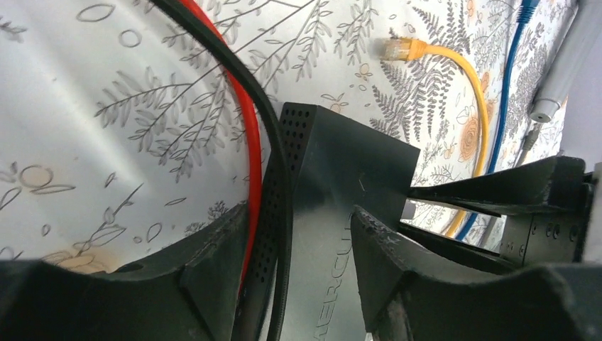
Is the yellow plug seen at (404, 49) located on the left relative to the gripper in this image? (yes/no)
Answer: no
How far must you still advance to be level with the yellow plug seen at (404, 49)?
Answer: 4.3 inches
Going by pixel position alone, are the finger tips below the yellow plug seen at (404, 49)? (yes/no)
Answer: yes
